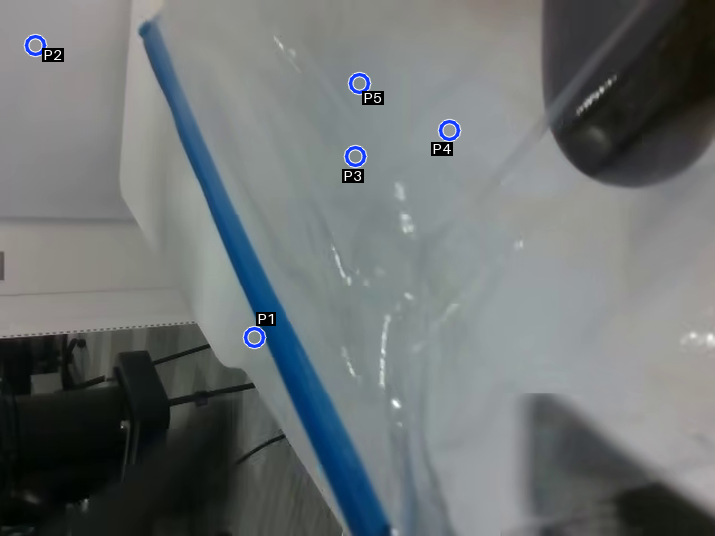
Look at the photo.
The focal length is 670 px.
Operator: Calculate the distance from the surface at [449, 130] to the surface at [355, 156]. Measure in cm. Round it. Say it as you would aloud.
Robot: eight centimetres
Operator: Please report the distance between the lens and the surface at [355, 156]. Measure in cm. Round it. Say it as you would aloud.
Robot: thirty-nine centimetres
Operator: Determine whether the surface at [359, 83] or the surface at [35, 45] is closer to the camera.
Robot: the surface at [359, 83]
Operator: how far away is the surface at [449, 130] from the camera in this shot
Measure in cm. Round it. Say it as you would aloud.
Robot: thirty-two centimetres
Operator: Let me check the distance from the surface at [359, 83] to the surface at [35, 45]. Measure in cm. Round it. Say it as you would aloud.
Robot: sixty-two centimetres
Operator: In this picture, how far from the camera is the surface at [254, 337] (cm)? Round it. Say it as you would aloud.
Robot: fifty-one centimetres
